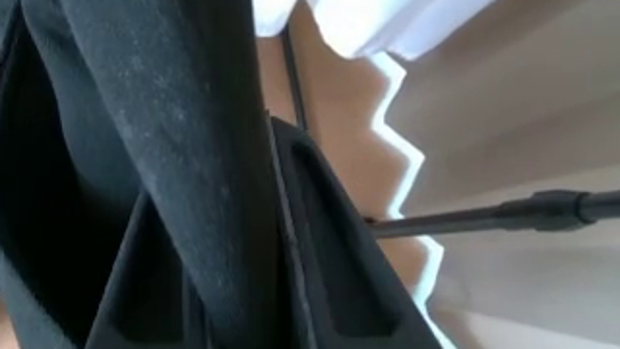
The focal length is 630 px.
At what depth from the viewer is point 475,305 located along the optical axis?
49.52 inches

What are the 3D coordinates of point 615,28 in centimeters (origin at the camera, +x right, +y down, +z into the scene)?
(39.0, -19.2, 89.9)

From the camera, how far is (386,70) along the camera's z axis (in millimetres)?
1387

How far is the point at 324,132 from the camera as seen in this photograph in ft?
4.340

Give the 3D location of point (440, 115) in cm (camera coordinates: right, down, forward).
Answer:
(25.4, -11.9, 132.7)

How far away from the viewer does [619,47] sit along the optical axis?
2.944 ft

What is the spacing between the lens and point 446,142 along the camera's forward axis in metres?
1.320

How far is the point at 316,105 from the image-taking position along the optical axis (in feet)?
4.356

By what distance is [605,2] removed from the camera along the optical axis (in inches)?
35.65

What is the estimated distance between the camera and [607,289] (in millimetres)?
940

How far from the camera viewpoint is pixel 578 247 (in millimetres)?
977
